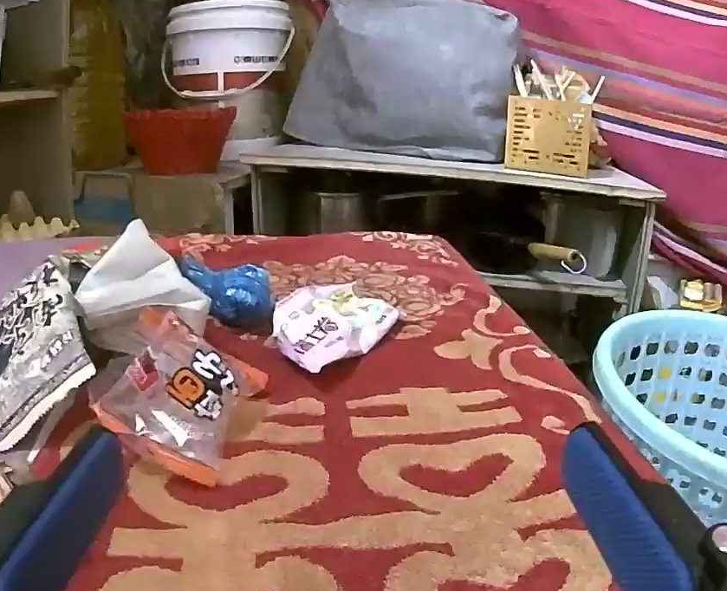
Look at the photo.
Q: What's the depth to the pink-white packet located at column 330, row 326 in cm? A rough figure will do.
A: About 37 centimeters
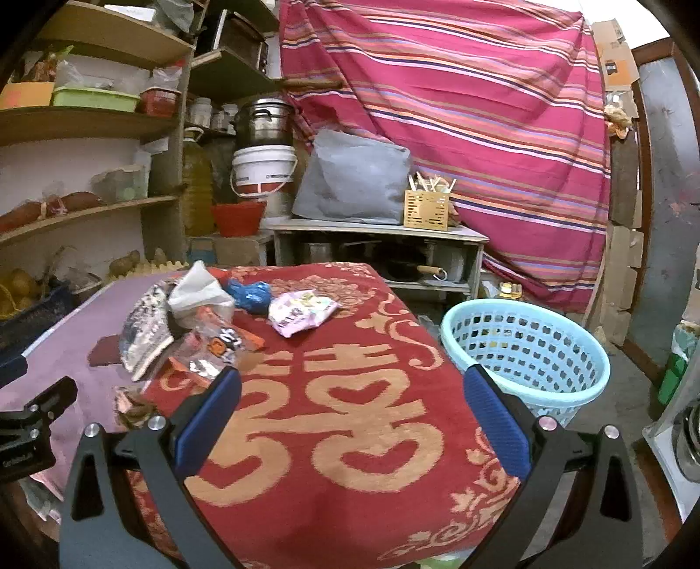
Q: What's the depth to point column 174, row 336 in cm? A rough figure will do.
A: About 24 centimeters
